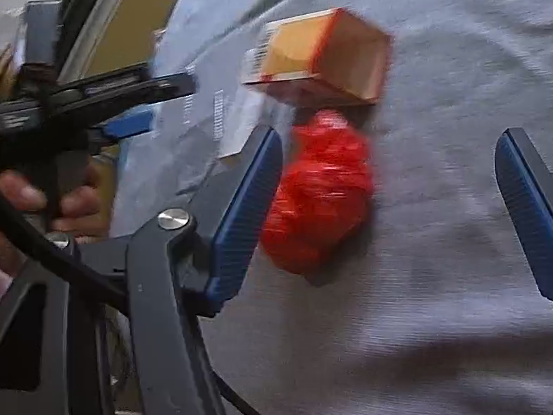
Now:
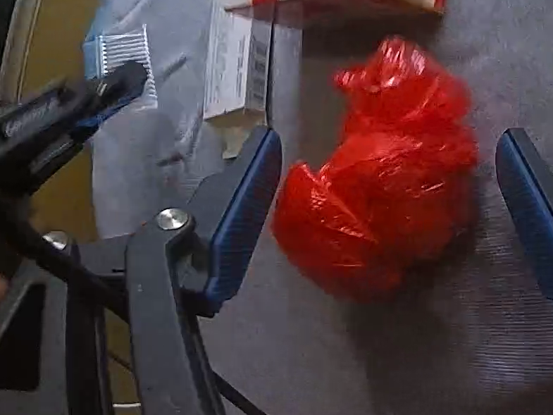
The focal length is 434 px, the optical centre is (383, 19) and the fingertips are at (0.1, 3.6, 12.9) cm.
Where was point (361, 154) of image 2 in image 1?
[301, 169]
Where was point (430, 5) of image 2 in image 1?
[368, 98]
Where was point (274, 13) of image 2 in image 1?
[281, 93]
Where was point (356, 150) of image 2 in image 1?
[300, 167]
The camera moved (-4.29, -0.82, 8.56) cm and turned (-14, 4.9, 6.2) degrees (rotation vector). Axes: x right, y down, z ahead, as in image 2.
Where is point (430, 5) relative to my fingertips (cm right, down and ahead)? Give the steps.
Same point in image 1: (368, 98)
Lens distortion: small
With the camera's turn undone = (368, 98) rotated by (14, -4.9, -6.2) degrees = (334, -5)
Disparity in x = 334 - 430 = -96 px
Pixels from centre = 334 - 383 = -49 px
Depth = (focal length · move right - pixels from centre · move ahead) / disparity = (434 · (-4.29) - (-49) · 8.56) / (-96) = (-1861.86 - (-419.44)) / (-96) = -1442.42 / (-96) = 15.0 cm
Right of the camera = (x - centre x) · depth / focal length = (430 - 383) · 15.0 / 434 = 1.6 cm
Down from the camera = (y - centre y) · depth / focal length = (5 - 19) · 15.0 / 434 = -0.5 cm
Offset = (right, down, depth) - fingertips = (1.6, -0.5, 15.0) - (0.1, 3.6, 12.9) = (1.5, -4.1, 2.1) cm
Between the fingers? no
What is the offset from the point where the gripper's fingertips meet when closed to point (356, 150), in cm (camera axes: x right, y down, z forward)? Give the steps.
Same point in image 1: (300, 167)
Lens distortion: too large to triangulate
Depth by eye ≈ 11.1 cm
Right of the camera = (x - centre x) · depth / focal length = (356 - 383) · 11.1 / 434 = -0.7 cm
Down from the camera = (y - centre y) · depth / focal length = (150 - 19) · 11.1 / 434 = 3.4 cm
Offset = (right, down, depth) - fingertips = (-0.7, 3.4, 11.1) - (0.1, 3.6, 12.9) = (-0.8, -0.2, -1.8) cm
Between the fingers? yes
